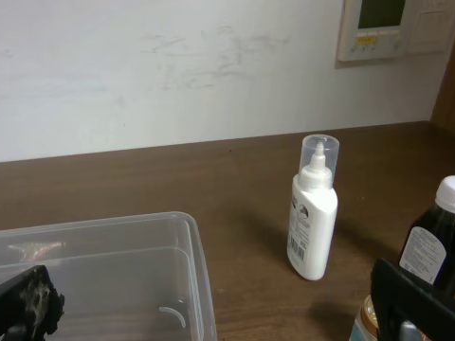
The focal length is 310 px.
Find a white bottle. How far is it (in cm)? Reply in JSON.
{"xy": [313, 207], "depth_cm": 26.8}
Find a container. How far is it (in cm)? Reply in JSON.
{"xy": [123, 263], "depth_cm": 27.4}
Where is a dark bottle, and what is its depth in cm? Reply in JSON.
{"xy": [438, 257], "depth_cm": 25.7}
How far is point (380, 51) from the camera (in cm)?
57.2
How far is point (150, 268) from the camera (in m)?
0.280
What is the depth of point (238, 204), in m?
0.433
